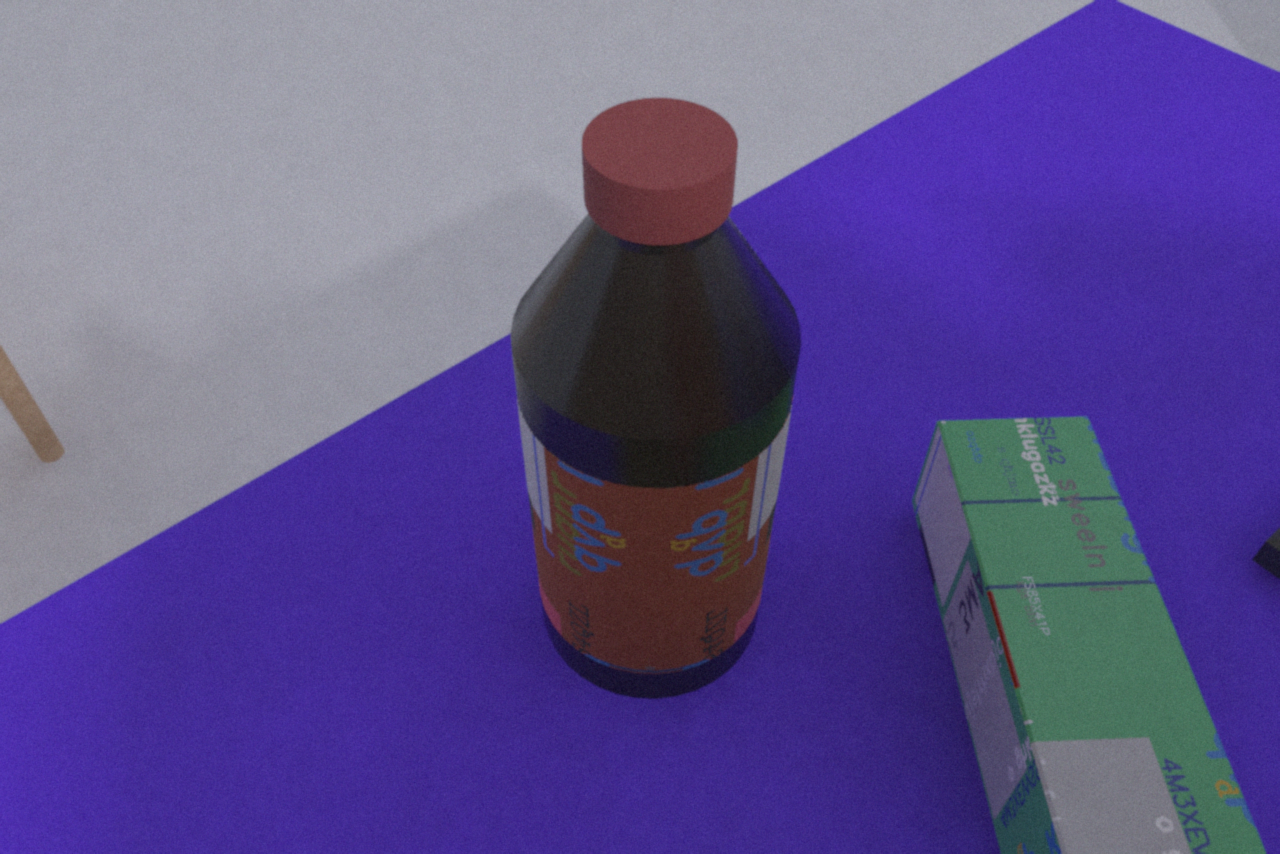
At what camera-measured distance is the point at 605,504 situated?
24.8 centimetres

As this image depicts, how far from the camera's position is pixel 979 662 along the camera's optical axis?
0.295m

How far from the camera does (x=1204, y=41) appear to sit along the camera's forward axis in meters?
0.548

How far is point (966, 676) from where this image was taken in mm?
307

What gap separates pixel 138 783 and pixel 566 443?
0.162 metres

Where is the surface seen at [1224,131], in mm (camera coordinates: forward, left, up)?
(497, -263, 133)

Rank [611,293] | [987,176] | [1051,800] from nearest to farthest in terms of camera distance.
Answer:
1. [611,293]
2. [1051,800]
3. [987,176]

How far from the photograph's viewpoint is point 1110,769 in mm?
256

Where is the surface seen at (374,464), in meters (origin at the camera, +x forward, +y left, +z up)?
(0.370, 0.089, -0.013)

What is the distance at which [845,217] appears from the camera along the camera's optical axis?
1.497 ft

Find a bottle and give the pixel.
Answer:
(654, 408)

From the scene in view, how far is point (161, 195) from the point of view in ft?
5.284

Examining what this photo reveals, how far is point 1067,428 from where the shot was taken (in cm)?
32.4

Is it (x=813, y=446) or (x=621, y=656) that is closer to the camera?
(x=621, y=656)

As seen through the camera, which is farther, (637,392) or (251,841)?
(251,841)

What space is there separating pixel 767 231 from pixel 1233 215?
194 mm

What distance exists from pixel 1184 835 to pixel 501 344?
0.265 metres

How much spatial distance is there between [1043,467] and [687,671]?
117 mm
